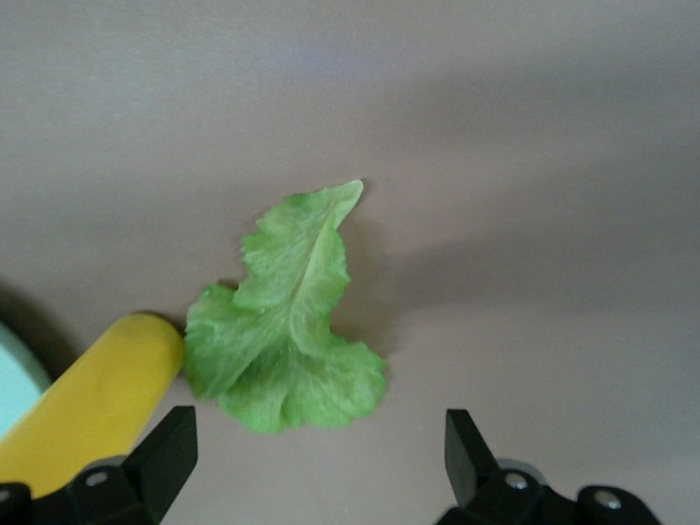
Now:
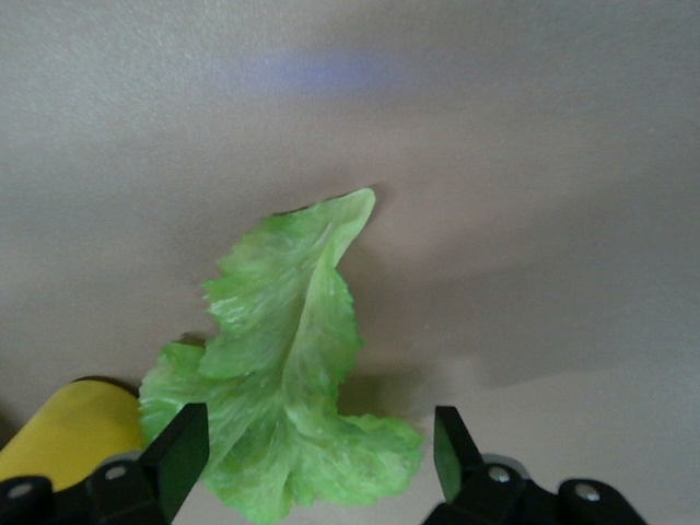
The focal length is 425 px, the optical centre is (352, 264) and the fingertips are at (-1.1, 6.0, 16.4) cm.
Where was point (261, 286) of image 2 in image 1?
[282, 242]
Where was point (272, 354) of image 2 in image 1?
[285, 294]
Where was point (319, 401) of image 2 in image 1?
[316, 325]
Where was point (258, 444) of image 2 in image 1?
[265, 369]
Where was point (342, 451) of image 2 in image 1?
[328, 376]
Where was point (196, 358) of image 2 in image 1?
[230, 294]
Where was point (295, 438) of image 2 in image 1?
[294, 363]
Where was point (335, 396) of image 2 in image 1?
[328, 321]
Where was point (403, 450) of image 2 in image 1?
[373, 377]
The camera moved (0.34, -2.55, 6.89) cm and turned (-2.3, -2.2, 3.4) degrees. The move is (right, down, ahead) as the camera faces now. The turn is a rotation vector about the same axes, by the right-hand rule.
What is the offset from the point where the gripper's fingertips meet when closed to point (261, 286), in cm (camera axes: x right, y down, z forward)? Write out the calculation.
Match in image 1: (282, 242)
Lens distortion: small
With the camera's turn undone = (282, 242) rotated by (2.3, 2.2, -3.4) degrees = (297, 229)
Disparity in y = 229 - 286 = -57 px
Pixels from centre = 229 - 264 = -35 px
Depth = (focal length * move down - pixels from centre * move ahead) / disparity = (425 * (-2.55) - (-35) * 6.89) / (-57) = (-1083.75 - (-241.15)) / (-57) = -842.6 / (-57) = 14.8 cm
Right of the camera = (x - centre x) * depth / focal length = (261 - 352) * 14.8 / 425 = -3.2 cm
Down from the camera = (y - centre y) * depth / focal length = (286 - 264) * 14.8 / 425 = 0.8 cm
From the fingertips = (right, down, depth) - fingertips = (-3.2, 0.8, 14.8) - (-1.1, 6.0, 16.4) = (-2.1, -5.2, -1.6) cm
Between the fingers? no
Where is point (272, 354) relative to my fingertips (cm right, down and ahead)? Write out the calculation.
Match in image 1: (285, 294)
Lens distortion: small
With the camera's turn undone = (285, 294) rotated by (2.3, 2.2, -3.4) degrees = (303, 280)
Disparity in y = 280 - 354 = -74 px
Pixels from centre = 280 - 264 = 16 px
Depth = (focal length * move down - pixels from centre * move ahead) / disparity = (425 * (-2.55) - 16 * 6.89) / (-74) = (-1083.75 - 110.24) / (-74) = -1193.99 / (-74) = 16.1 cm
Right of the camera = (x - centre x) * depth / focal length = (272 - 352) * 16.1 / 425 = -3.0 cm
Down from the camera = (y - centre y) * depth / focal length = (354 - 264) * 16.1 / 425 = 3.4 cm
From the fingertips = (right, down, depth) - fingertips = (-3.0, 3.4, 16.1) - (-1.1, 6.0, 16.4) = (-1.9, -2.6, -0.3) cm
Between the fingers? no
